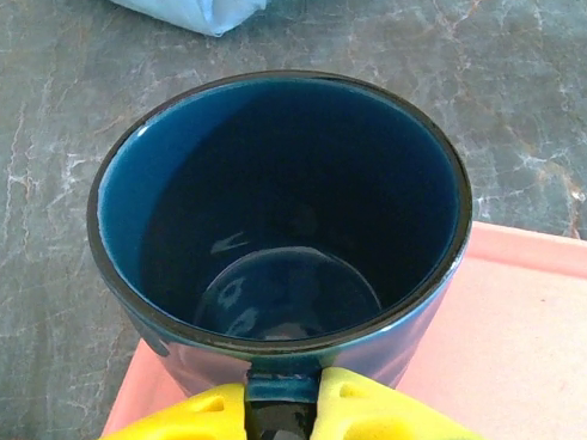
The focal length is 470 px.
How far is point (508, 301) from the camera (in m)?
0.20
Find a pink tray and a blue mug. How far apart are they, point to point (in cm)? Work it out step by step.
Pink tray: pixel (568, 365), depth ≈ 18.0 cm
Blue mug: pixel (279, 233), depth ≈ 17.5 cm
Offset in the image plane ≈ 12.3 cm
Depth offset = 18.0 − 17.5 = 0.5 cm
Distance = √(offset in the image plane² + depth offset²) = √(12.3² + 0.5²) = 12.3 cm
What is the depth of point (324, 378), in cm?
8.7
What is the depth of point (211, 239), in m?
0.17
